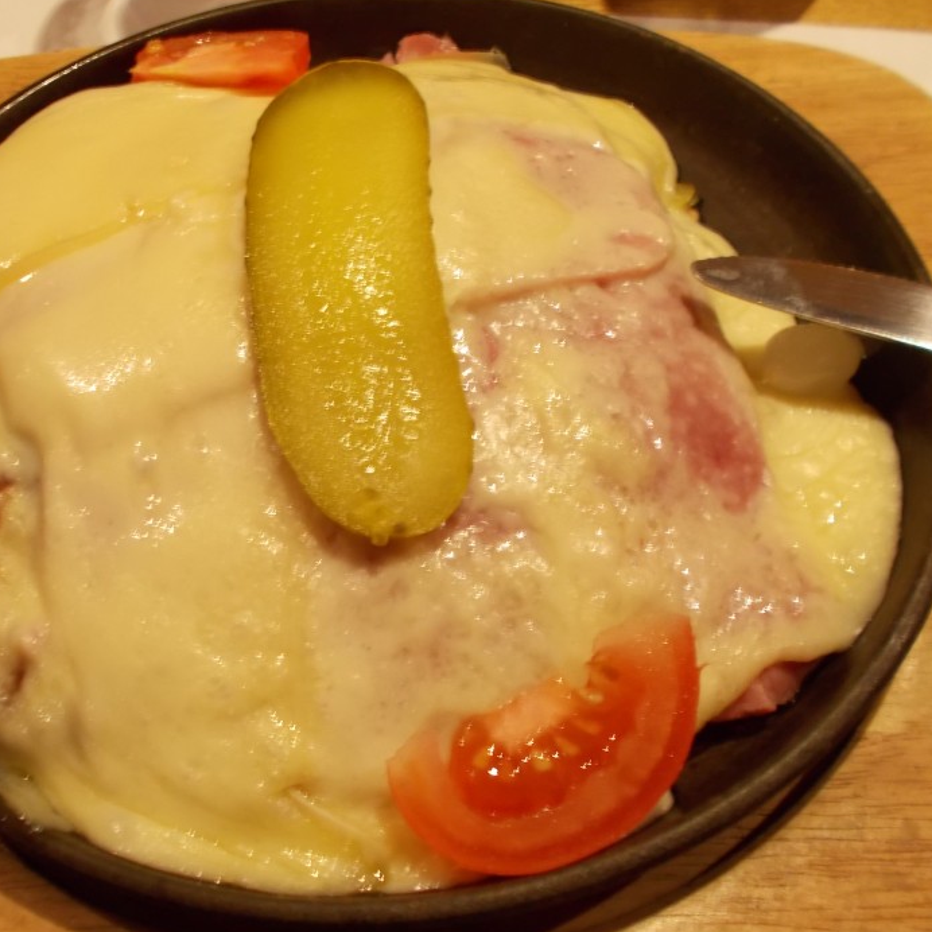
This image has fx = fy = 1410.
Distance of the cast iron pan rim at (364, 907) from the lens? Answer in millimetres. No need to be exact.

249mm

Tell me the distance from the viewpoint to the black cast iron skillet at (729, 765). Answer in millimetres. No need to be exact.

285mm

Camera-to-tomato slice at (559, 758) range? Answer in millimetres. No need to be exact.

257mm

Estimate the real-world distance between point (562, 556) and the tomato slice at (559, 758). Answer in millimetres. No need to be exact.

38mm

Looking at this photo, what's the depth of point (147, 671)? Answer in millimetres. No need to be exact.

260mm

how far between the melted cheese topping at (217, 550) and the cast iron pan rim at (364, 907)
Answer in millimetres. No need to be exact.

70mm

